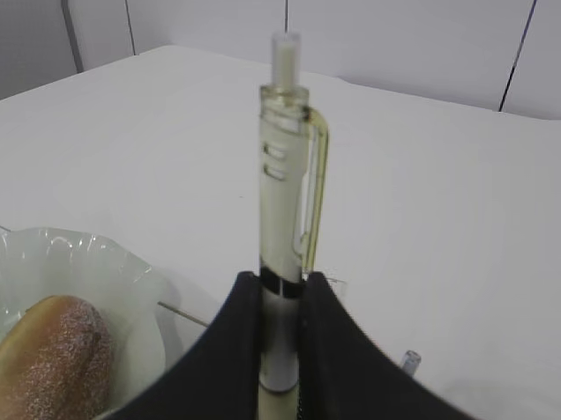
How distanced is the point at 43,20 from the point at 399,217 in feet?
3.512

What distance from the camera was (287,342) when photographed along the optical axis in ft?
0.375

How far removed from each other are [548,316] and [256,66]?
0.680 meters

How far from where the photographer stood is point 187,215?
0.448 meters

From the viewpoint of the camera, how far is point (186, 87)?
0.753 meters

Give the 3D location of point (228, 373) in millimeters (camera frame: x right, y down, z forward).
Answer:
(-9, 27, 73)

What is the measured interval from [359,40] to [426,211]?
424 millimetres

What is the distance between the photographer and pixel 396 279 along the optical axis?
0.377 metres

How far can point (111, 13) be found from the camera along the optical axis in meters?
1.034

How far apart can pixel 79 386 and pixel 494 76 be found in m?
0.694

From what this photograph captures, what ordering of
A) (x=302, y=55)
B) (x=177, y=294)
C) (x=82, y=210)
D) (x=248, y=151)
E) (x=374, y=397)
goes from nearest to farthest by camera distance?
(x=374, y=397)
(x=177, y=294)
(x=82, y=210)
(x=248, y=151)
(x=302, y=55)

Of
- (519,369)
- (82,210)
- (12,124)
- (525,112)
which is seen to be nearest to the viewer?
(519,369)

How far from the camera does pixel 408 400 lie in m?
0.065

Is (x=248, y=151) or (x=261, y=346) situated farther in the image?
(x=248, y=151)

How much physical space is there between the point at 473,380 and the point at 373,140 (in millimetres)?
362

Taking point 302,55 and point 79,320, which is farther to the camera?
point 302,55

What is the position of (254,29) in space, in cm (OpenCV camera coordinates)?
(-5.2, -35.9, 84.9)

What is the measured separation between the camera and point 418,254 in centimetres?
40.4

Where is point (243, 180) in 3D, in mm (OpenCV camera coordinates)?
(-44, -34, 503)

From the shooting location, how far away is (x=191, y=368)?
75 millimetres

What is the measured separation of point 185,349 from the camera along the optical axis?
318mm

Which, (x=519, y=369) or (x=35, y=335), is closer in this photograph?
(x=35, y=335)

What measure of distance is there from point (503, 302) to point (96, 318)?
0.308 meters
